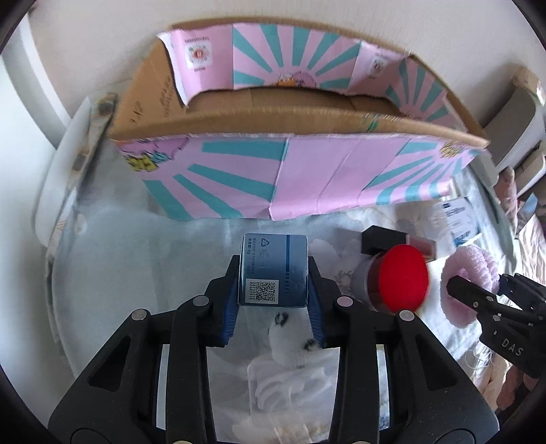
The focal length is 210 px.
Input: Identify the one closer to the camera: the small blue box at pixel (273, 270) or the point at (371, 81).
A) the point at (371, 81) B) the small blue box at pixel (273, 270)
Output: B) the small blue box at pixel (273, 270)
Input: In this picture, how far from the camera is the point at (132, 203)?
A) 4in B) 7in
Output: B) 7in
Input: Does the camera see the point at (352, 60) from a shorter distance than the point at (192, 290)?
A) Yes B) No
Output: B) No
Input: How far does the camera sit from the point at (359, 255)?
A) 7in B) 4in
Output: A) 7in
